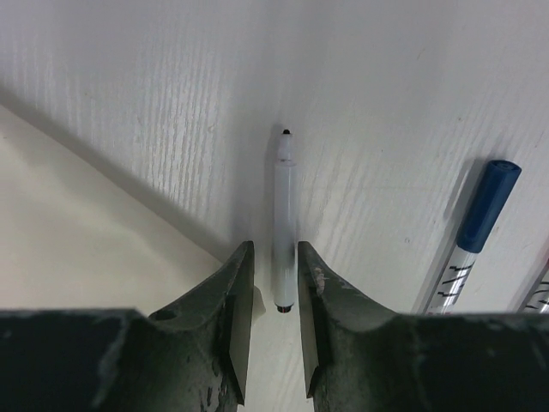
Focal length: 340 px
Going straight to the blue-capped pen seen at [500, 176] from the white pen seen at [285, 266], does the wrist move toward the image's left or right side? Right.
If this picture were rotated 90 degrees clockwise, which of the blue-capped pen seen at [500, 176] or the white pen seen at [285, 266] would be further left? The white pen.
Picture this frame reflected across its horizontal center line. On which side of the blue-capped pen seen at [500, 176], right or left, does the white pen seen at [285, 266] land? Left.
